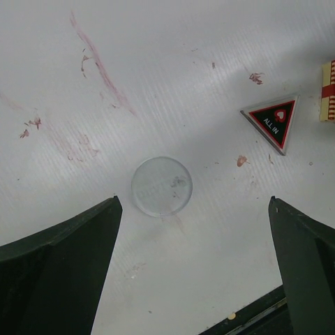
Query: Quick check: fingertips to the triangular red-black marker near x=273, y=120, along the approach axis, how far? Measure in mm. No need to be exact.
Result: 153mm.
Query: Left or right: which way must the jaws travel to line up with the triangular red-black marker near x=273, y=120?
Result: Right.
